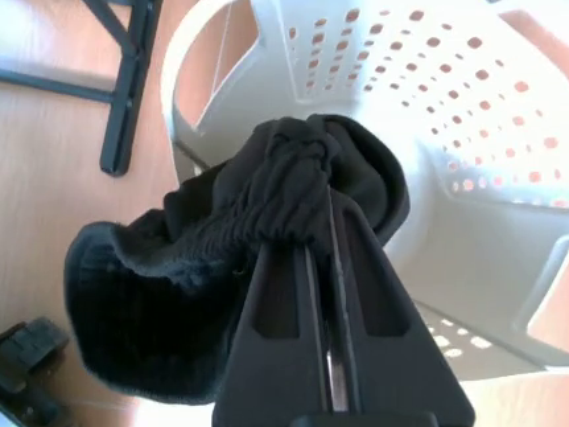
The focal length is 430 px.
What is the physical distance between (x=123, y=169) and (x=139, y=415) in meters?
0.409

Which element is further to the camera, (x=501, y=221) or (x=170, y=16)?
(x=170, y=16)

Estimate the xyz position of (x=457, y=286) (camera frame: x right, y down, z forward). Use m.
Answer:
(0.224, 0.094, 0.551)

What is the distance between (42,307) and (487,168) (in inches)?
28.12

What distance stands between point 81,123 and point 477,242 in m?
0.637

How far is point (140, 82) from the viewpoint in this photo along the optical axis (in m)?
0.697

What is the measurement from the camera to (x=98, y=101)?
0.699m

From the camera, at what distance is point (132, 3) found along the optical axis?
0.693 meters

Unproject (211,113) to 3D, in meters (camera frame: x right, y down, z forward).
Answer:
(-0.072, -0.100, 0.428)

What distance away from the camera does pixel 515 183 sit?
0.526 meters

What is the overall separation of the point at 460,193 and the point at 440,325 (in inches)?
8.98

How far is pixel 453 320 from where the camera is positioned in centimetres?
50.6

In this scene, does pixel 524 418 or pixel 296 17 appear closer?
pixel 296 17

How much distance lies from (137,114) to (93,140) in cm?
8.7

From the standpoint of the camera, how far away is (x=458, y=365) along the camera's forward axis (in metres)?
0.422

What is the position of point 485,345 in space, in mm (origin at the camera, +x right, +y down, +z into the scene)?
(207, 136, 438)

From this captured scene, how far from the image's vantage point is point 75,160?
70.5 centimetres

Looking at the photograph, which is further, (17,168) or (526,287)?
(17,168)

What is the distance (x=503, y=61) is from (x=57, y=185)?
0.666m

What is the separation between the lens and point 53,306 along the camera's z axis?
2.286ft

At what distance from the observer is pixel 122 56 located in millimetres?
684
